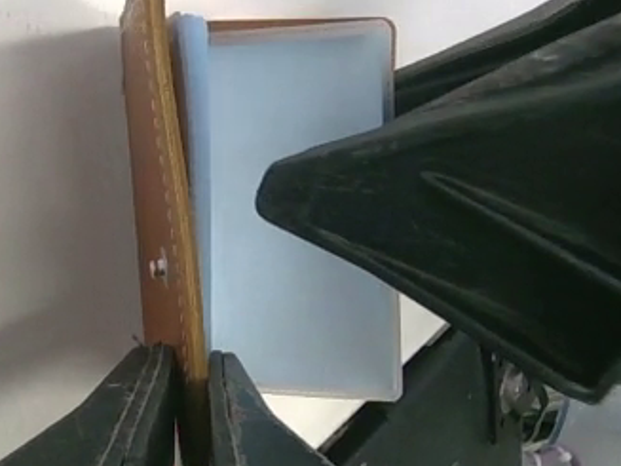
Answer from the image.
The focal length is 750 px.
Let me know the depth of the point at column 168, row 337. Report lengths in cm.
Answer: 14.0 centimetres.
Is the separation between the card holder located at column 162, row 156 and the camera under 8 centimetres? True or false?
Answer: False.
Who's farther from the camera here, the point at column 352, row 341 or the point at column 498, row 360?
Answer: The point at column 498, row 360.
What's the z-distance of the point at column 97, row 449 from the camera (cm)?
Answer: 8.8 centimetres.
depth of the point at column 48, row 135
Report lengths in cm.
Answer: 17.6 centimetres.
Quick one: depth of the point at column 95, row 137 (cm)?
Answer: 18.8 centimetres.
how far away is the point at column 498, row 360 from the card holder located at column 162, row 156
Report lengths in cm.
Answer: 32.3 centimetres.
